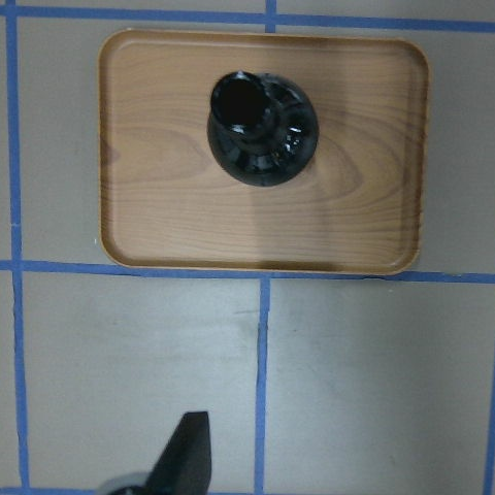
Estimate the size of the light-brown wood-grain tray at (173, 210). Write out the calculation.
Actual size ≈ 31.1 cm
Edges: (100, 147), (423, 157)
Apparent size = √((423 - 100)² + (157 - 147)²) = 323 px
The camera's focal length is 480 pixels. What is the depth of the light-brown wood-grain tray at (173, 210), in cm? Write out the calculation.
Distance from the camera = focal length × actual size / apparent size = 480 × 31.1 / 323 = 46.2 cm
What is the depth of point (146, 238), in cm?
46.9
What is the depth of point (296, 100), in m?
0.30
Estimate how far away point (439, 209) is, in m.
0.47
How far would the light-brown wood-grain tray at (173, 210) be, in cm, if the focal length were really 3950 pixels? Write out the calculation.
Distance from the camera = focal length × actual size / apparent size = 3950 × 31.1 / 323 = 380.3 cm
